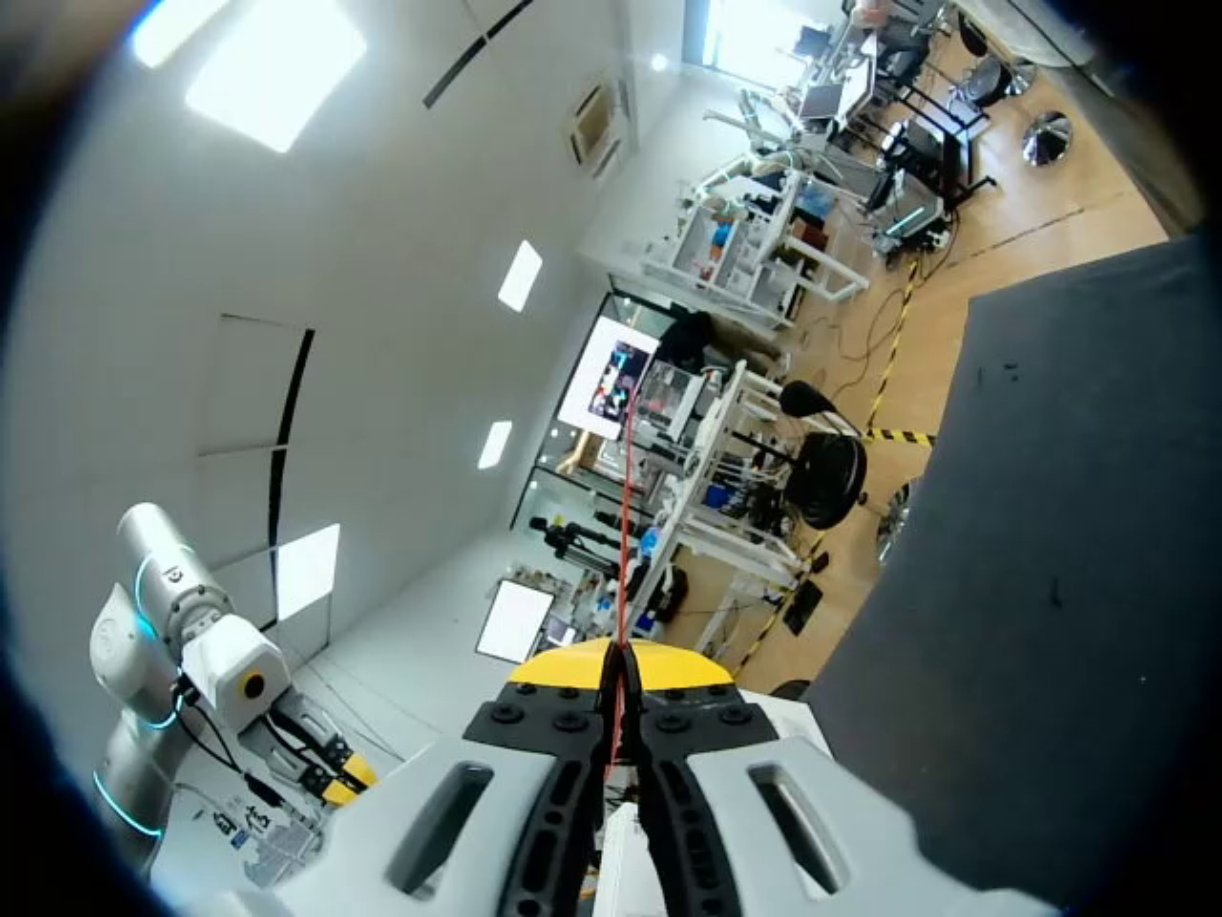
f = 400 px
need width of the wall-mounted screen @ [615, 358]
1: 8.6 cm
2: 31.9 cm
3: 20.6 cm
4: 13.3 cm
2
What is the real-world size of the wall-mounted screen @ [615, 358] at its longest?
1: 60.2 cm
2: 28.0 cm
1
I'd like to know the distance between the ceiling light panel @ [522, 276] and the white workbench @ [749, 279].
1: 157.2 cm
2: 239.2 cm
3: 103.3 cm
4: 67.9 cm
2
